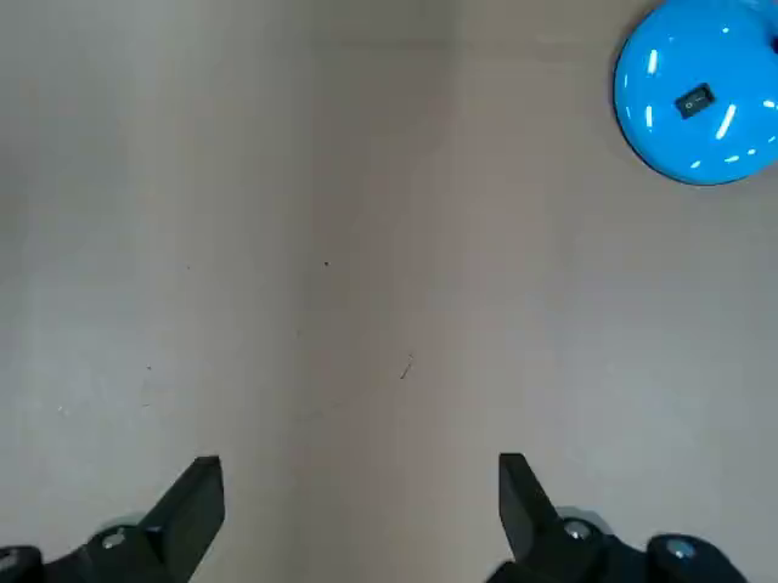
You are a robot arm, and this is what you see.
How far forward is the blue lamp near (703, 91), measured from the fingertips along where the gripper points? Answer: 17.3 centimetres
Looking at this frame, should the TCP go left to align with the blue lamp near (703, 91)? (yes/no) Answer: no
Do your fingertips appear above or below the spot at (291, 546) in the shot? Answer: above
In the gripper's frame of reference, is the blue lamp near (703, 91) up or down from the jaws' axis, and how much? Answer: up by 16.9 centimetres
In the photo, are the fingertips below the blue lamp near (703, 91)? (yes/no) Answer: yes
